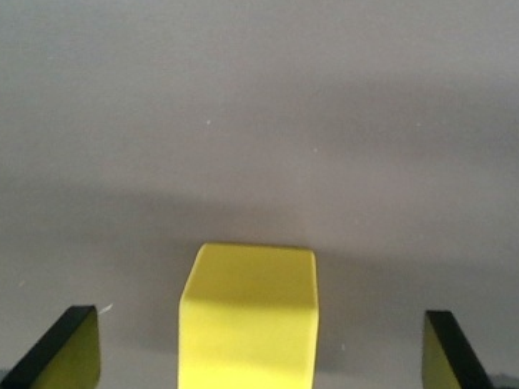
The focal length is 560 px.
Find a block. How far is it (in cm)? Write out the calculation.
Location: (249, 335)
Opposite edges: (179, 331), (317, 339)
Size in the image = sqrt((317 - 179)^2 + (339 - 331)^2) = 138 px
Actual size: about 5.0 cm
Distance from the camera = focal length * actual size / size in the image = 560 * 5.0 / 138 = 20.3 cm
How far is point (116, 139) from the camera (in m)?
0.23
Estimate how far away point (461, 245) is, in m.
0.24
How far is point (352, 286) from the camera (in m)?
0.24
